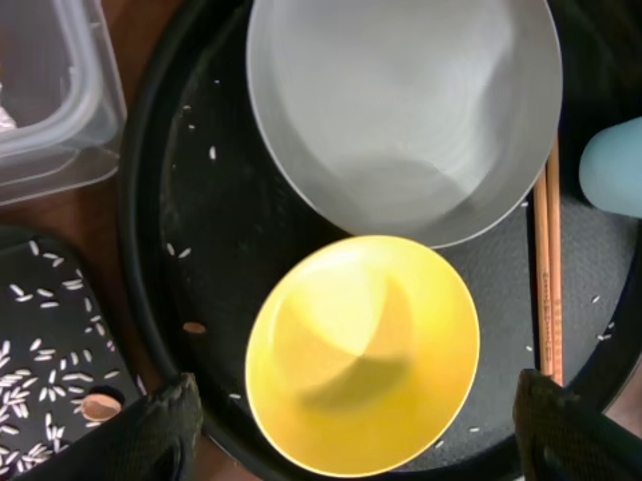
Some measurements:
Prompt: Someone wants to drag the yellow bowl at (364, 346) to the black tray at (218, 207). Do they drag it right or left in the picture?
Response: left

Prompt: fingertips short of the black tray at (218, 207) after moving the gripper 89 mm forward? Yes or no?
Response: yes

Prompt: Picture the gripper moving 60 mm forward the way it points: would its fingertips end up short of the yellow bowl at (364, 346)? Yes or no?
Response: yes

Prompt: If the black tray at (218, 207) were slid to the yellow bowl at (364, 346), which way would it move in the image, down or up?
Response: down

